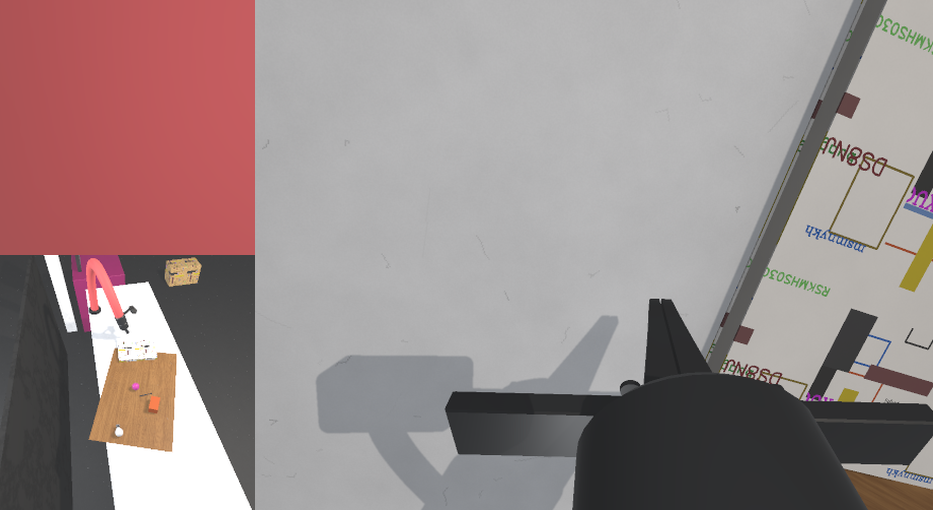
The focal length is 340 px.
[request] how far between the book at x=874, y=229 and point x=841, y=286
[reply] Approx. 30 mm.
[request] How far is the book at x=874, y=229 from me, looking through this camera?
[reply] Approx. 155 mm.
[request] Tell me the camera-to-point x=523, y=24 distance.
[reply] Approx. 142 mm.
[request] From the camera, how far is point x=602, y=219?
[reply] Approx. 164 mm.
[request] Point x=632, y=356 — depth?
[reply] Approx. 183 mm.
